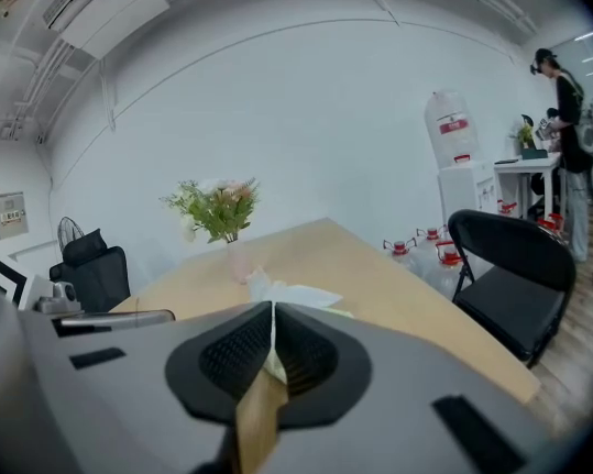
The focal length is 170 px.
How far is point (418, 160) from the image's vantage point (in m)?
0.90

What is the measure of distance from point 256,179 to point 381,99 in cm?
94.6

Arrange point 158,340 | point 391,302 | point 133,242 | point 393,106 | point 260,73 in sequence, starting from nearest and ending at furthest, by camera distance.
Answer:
point 158,340, point 391,302, point 260,73, point 393,106, point 133,242

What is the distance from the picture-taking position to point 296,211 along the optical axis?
3.166 feet

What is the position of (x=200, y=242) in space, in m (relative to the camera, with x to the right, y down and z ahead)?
(-0.637, 0.045, 1.004)

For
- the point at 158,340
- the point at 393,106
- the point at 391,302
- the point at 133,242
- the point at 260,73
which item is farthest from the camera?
the point at 133,242

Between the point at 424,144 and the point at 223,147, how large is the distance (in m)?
1.29

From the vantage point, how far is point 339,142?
870mm

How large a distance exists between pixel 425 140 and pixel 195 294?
1.49 metres

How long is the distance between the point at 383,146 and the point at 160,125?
4.929 ft

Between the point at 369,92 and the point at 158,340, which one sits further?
the point at 369,92

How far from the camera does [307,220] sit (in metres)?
0.98

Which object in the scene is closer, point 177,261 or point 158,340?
point 158,340

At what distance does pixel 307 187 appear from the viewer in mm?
931

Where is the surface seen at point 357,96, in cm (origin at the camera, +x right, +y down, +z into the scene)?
(39.5, -84.7, 79.5)

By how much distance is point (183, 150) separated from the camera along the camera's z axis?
838mm

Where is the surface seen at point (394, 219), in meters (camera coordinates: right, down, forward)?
(0.627, -0.103, 0.991)

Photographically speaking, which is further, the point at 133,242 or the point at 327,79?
the point at 133,242

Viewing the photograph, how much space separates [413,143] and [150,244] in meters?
2.00

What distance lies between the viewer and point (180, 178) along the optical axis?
2.909ft

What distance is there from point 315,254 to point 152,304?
0.57m

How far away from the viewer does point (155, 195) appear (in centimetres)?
90.5

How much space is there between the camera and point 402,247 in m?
0.84
